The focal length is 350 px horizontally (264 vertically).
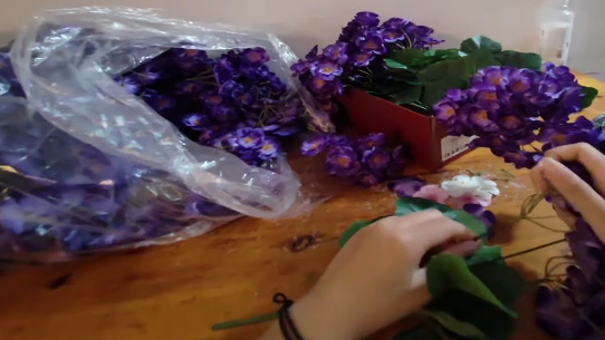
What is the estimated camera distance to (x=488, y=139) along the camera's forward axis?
14.25 inches

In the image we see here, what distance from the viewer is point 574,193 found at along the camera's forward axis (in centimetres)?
21.5

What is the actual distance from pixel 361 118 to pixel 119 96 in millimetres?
339

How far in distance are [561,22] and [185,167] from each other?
2.537 ft

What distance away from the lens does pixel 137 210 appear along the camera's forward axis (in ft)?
1.635

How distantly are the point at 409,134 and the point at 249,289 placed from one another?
0.937 ft

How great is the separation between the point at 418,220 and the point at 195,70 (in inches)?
21.02

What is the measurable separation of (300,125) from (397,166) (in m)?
0.197

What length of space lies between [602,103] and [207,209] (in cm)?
66.7

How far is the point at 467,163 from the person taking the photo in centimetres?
48.5

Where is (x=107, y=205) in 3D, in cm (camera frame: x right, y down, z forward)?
(-20.9, 4.1, 47.6)

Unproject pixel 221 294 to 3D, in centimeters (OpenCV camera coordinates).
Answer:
(-6.9, 14.4, 42.2)

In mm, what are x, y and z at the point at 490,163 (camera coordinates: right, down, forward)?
(260, -5, 475)

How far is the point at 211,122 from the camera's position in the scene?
2.050 ft

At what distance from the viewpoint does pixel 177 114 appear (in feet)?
2.120

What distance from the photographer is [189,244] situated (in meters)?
0.481

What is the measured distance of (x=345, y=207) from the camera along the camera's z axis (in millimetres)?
473

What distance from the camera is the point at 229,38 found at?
61.0cm
